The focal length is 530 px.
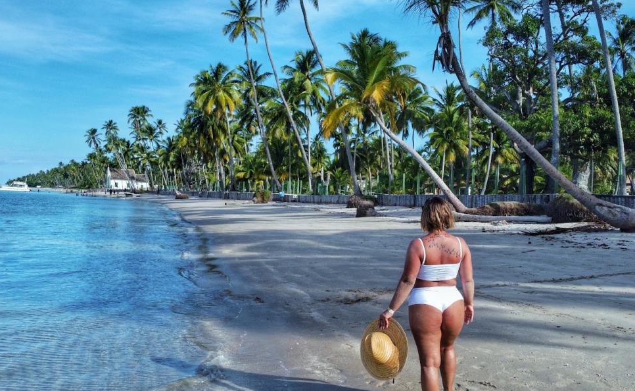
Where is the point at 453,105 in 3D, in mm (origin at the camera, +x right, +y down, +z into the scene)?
(10787, -7100, 42545)

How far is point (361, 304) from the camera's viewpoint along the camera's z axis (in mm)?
6370

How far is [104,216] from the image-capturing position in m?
33.5

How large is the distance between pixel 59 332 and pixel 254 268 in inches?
170

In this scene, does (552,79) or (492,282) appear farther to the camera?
(552,79)

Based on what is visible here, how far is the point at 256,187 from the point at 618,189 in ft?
182

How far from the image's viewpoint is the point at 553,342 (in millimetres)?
4550

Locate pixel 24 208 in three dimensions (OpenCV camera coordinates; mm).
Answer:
(-23952, 1129, 44043)

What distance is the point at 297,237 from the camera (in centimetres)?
1437

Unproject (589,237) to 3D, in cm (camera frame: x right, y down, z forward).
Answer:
(646, 101, 1256)

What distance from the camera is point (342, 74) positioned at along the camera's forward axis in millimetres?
22526

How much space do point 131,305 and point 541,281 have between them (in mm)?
5640

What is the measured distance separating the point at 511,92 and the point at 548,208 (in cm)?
1359

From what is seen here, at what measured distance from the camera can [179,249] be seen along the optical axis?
45.7 ft

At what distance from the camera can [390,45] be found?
28260mm

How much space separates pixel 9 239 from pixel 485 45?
78.8 ft

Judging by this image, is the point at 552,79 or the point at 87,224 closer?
the point at 552,79

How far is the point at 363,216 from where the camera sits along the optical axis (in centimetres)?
2414

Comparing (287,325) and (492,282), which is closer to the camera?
(287,325)

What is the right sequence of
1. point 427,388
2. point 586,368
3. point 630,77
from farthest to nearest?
point 630,77 → point 586,368 → point 427,388

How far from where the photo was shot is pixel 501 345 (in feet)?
14.9

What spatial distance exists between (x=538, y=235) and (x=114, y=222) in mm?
21214

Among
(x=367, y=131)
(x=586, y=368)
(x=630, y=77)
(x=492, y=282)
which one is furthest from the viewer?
(x=367, y=131)
